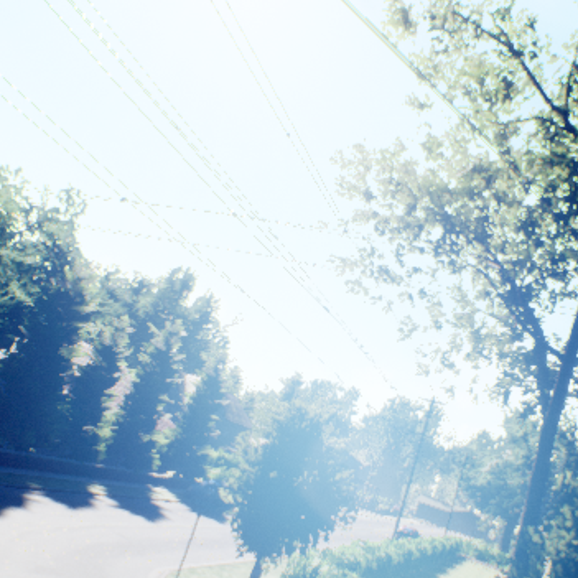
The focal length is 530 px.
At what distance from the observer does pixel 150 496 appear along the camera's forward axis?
95.5ft

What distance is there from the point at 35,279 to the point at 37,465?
11866 millimetres

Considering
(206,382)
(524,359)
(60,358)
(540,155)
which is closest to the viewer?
(540,155)

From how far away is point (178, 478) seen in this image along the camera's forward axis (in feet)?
119

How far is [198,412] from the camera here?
39321mm

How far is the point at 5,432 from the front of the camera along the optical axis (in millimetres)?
24885

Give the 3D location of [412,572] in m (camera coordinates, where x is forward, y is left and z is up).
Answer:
(32.60, -8.30, -19.08)

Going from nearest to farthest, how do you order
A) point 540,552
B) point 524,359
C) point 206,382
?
1. point 540,552
2. point 524,359
3. point 206,382

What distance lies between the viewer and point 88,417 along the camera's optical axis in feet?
99.7

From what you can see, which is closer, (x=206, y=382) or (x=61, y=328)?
(x=61, y=328)

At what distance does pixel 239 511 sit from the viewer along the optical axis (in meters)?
14.0

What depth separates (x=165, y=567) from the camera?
53.9 feet

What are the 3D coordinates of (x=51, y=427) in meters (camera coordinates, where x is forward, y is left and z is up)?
(26.43, 11.71, -7.07)

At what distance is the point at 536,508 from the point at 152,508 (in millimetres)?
18692

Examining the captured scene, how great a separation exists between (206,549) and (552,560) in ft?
48.3

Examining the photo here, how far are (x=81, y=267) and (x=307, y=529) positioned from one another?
21040 millimetres

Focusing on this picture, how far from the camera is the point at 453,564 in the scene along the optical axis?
152 ft

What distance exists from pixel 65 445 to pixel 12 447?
557 cm

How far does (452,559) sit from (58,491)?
43.3 m

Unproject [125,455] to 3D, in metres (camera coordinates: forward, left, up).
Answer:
(32.72, 10.13, -10.63)

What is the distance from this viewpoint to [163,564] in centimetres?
1678

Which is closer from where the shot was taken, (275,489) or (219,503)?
(275,489)

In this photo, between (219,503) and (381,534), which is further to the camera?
(381,534)
